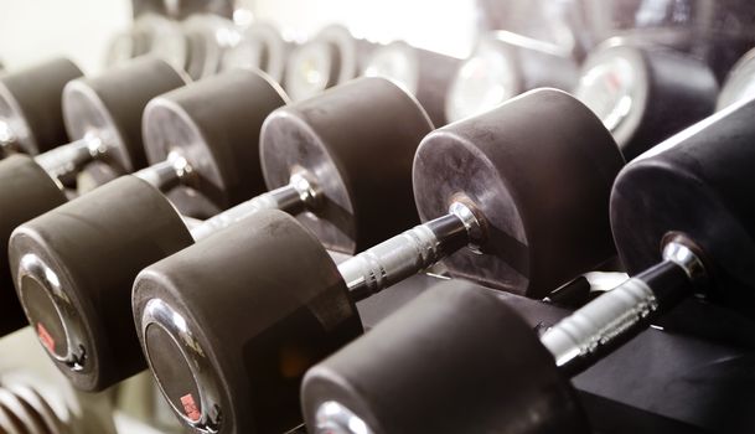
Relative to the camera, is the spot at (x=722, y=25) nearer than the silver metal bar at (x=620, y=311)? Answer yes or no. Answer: No
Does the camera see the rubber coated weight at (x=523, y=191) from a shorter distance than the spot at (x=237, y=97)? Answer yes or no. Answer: Yes
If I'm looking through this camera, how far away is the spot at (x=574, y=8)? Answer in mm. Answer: 1360 mm
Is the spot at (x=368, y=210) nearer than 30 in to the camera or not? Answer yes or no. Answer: No
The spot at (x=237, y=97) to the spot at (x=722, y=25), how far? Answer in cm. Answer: 45.0 cm
